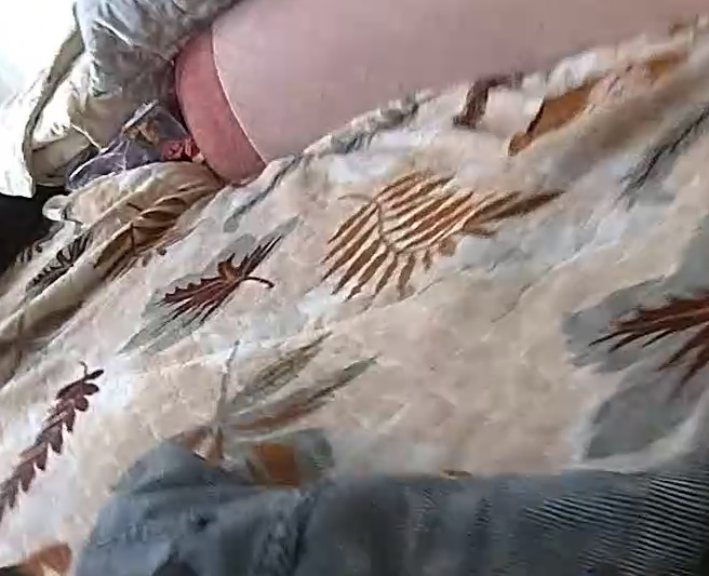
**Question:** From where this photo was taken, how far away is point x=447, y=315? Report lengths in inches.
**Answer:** It's 13.3 in away.

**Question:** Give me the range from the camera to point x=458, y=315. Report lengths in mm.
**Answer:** Close to 334 mm.

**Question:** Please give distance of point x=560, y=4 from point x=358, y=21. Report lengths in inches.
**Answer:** I get 7.7 in.

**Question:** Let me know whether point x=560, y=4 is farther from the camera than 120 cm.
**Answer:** No

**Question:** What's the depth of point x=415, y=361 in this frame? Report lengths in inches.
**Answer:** It's 12.8 in away.

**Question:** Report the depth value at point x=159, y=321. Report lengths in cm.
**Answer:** About 51.8 cm.

